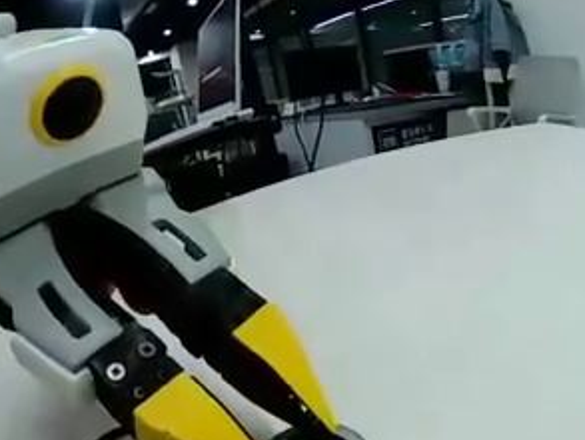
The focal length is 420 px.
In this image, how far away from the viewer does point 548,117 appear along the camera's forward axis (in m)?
1.743

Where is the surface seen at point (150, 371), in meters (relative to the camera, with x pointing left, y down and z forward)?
(0.041, 0.042, 0.111)

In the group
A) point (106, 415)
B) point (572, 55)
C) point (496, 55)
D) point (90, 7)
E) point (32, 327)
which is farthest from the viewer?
point (90, 7)

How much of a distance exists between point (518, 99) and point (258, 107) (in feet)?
6.332

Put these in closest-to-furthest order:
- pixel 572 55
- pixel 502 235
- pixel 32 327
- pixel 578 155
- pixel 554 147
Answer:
pixel 32 327, pixel 502 235, pixel 578 155, pixel 554 147, pixel 572 55

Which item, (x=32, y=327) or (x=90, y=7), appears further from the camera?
(x=90, y=7)

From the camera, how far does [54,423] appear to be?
0.190 meters

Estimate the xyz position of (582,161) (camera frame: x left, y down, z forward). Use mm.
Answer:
(-416, -115, 516)

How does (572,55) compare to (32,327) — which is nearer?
(32,327)

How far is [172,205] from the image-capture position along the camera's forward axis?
6.65 inches

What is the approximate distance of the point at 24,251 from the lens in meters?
0.126

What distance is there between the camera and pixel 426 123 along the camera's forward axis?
2.177 meters

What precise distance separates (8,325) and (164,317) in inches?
2.33

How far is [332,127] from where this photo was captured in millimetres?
2176

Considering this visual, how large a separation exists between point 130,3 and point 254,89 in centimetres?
41.0

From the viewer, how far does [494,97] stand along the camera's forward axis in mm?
2193

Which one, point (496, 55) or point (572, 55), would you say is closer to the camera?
point (572, 55)

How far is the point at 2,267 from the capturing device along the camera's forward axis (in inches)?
4.70

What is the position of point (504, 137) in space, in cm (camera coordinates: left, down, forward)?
(-40.2, -18.3, 74.6)

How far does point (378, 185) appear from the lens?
51.5 centimetres

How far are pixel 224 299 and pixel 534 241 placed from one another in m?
0.250

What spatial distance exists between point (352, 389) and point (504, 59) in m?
2.373

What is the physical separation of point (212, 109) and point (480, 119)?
69.84 inches
